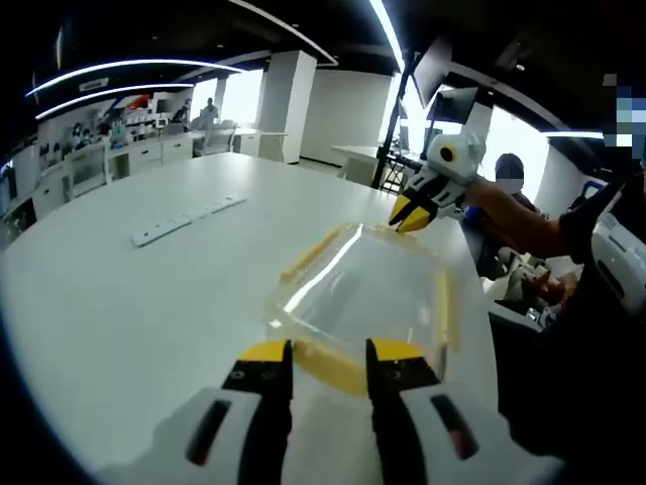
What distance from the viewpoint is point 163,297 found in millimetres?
205

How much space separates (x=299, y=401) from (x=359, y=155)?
2.290m

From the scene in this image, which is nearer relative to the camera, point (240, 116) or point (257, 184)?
point (257, 184)

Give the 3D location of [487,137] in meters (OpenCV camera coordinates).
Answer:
(3.589, -2.328, 3.311)

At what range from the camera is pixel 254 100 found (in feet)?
14.384

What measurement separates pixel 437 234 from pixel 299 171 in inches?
23.58

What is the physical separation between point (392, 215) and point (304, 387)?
0.788 feet

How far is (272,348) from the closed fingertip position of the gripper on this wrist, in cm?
3.9

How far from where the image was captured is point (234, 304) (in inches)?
9.11

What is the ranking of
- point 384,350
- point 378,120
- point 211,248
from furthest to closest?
point 378,120
point 211,248
point 384,350

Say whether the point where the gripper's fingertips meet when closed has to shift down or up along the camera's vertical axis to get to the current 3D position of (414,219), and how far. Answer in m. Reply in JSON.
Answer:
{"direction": "up", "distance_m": 0.080}

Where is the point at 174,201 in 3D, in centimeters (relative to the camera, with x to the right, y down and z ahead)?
(-38.8, -10.2, 43.0)

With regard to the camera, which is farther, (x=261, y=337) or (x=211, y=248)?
(x=211, y=248)

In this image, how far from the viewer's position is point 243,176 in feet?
2.244

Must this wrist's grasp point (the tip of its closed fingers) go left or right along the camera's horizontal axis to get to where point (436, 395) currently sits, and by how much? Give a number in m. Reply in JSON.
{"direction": "right", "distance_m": 0.041}

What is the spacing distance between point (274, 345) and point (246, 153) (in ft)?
10.679

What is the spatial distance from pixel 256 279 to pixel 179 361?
0.507ft

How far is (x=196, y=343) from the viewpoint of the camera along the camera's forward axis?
0.172m

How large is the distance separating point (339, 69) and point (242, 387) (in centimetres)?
568.2

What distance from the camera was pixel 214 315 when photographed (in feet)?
0.686

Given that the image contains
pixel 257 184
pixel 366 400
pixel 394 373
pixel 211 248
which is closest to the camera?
pixel 394 373

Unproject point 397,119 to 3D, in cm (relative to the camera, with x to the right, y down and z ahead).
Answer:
(32.3, -56.1, 82.2)

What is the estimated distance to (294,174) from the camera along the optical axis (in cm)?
80.4

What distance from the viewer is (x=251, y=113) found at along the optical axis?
4535 millimetres

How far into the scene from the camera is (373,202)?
0.659m

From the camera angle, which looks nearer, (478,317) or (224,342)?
(224,342)

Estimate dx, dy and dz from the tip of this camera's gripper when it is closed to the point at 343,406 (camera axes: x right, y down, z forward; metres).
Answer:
(0.018, 0.099, 0.025)
